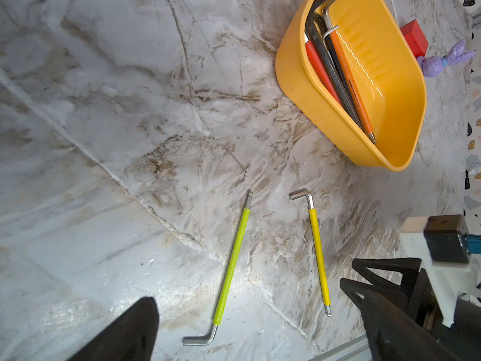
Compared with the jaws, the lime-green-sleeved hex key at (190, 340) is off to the left.
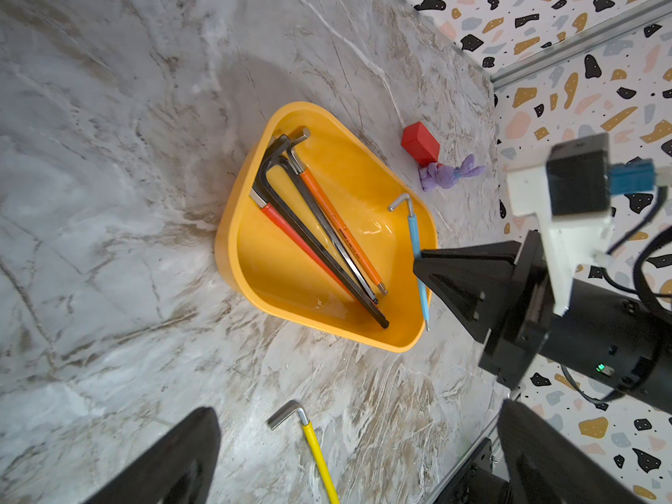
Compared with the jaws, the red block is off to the right.
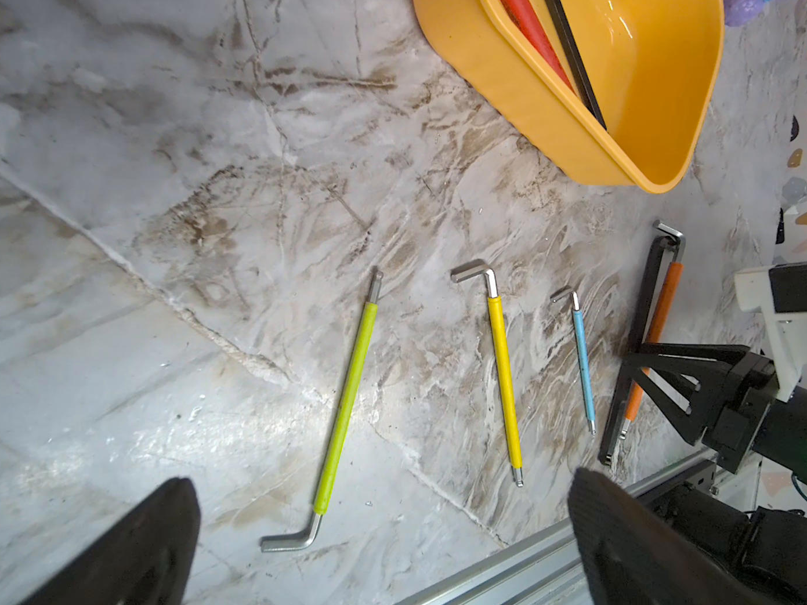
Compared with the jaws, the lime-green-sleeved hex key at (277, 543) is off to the left.
